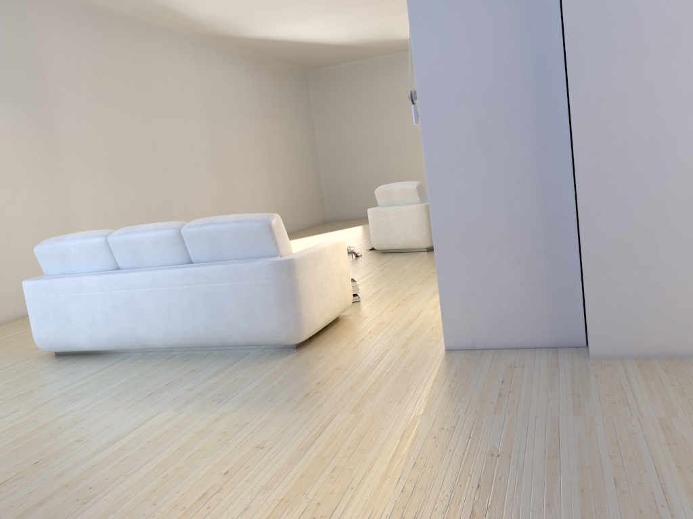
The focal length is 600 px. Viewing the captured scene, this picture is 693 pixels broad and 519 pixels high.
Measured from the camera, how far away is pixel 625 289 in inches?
108

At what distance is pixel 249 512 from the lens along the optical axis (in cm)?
187

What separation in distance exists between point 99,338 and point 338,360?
175 centimetres

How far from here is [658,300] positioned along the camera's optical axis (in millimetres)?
2693

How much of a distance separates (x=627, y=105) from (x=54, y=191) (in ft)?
20.0

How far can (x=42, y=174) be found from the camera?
21.6 feet

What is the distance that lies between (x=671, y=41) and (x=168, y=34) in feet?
26.3

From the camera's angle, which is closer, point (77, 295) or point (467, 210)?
point (467, 210)

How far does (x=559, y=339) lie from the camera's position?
3052 millimetres

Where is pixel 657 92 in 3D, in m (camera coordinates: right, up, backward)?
(1.33, 0.71, -2.56)

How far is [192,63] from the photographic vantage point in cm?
953

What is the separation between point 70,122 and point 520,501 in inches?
270

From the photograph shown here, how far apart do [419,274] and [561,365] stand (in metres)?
2.92

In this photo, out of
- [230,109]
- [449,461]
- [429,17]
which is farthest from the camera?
[230,109]

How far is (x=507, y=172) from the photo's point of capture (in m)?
3.00

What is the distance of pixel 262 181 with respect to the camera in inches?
453

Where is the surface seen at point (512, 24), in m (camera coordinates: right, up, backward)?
(0.80, 1.13, -2.87)

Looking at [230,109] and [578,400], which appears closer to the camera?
[578,400]

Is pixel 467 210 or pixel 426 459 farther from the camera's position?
pixel 467 210

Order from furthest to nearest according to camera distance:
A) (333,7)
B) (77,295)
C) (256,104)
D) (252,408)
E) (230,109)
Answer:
(256,104), (230,109), (333,7), (77,295), (252,408)

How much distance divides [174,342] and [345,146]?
10759 mm

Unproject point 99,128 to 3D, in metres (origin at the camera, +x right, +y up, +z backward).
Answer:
(-3.08, 1.64, -7.46)

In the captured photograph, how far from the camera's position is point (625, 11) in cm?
255
